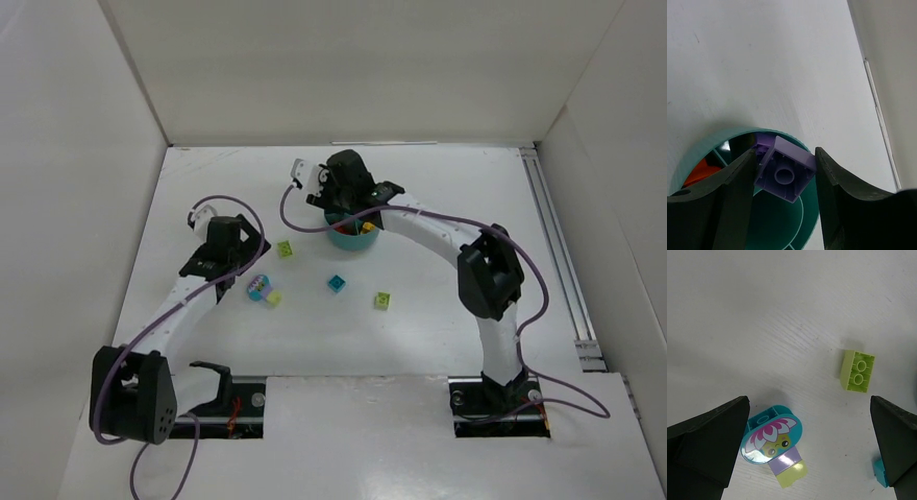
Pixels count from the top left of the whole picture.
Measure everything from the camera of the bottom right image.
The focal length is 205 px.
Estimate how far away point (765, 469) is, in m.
0.235
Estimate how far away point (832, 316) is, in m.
0.238
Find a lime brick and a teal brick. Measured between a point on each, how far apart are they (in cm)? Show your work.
Lime brick: pixel (857, 370), depth ~ 23.9 cm
Teal brick: pixel (880, 472), depth ~ 28.8 cm
Difference in the image plane ~ 15.0 cm
Depth difference = 28.8 - 23.9 = 4.9 cm
Straight-line distance = sqrt(difference in the image plane**2 + depth difference**2) = sqrt(15.0**2 + 4.9**2) = 15.8 cm
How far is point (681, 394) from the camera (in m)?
0.189
